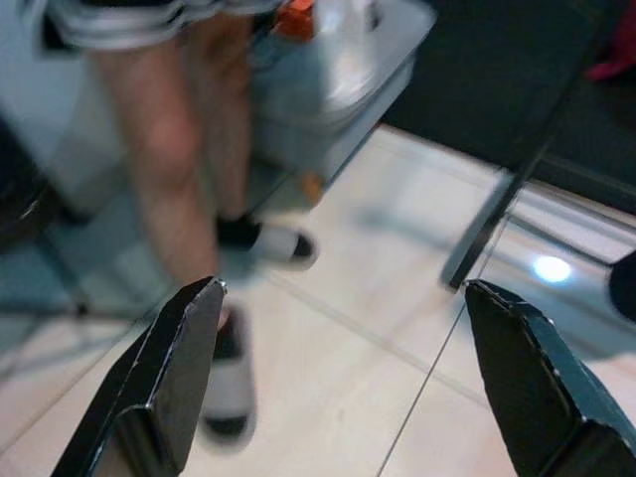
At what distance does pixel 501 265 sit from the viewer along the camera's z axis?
945mm

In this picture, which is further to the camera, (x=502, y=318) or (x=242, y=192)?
(x=242, y=192)

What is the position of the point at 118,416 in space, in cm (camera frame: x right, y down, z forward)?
(-3.2, 2.9, 6.4)

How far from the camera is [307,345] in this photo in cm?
82.0

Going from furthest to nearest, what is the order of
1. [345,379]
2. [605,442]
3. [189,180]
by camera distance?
[345,379] > [189,180] > [605,442]

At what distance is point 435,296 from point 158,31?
0.715 m

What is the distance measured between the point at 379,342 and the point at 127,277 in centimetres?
56.6

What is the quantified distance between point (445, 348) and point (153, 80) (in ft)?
2.272

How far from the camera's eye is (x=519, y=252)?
3.179ft

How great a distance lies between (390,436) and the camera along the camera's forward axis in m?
0.713

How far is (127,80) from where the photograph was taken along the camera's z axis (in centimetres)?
45.7

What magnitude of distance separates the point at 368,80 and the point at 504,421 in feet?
2.638

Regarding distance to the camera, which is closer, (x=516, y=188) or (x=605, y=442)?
(x=605, y=442)

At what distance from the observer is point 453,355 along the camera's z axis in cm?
80.9

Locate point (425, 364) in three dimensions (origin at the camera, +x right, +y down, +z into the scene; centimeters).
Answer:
(20.4, 25.2, 79.8)

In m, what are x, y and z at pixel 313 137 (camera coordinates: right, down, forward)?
(-0.016, -0.195, 0.816)

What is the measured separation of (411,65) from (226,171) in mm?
587

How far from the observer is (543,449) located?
0.073m

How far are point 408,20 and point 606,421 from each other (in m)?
1.051

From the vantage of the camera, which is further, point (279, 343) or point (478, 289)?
point (279, 343)

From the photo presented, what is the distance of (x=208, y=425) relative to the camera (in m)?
0.704

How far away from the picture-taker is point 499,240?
995mm

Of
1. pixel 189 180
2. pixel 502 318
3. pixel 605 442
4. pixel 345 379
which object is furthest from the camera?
pixel 345 379
